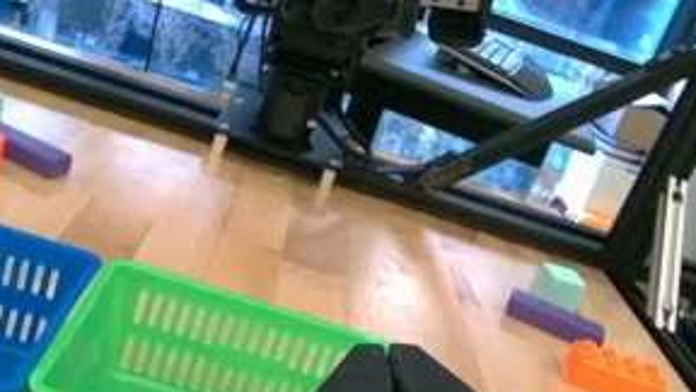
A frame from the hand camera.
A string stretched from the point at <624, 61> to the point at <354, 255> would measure 351 centimeters.
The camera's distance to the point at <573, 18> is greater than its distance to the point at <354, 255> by 311 centimeters.
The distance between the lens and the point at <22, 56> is 76 centimeters.
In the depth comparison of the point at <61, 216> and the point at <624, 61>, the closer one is the point at <61, 216>.
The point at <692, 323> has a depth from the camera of 82 centimeters.
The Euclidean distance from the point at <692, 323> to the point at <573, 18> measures 315 centimeters.
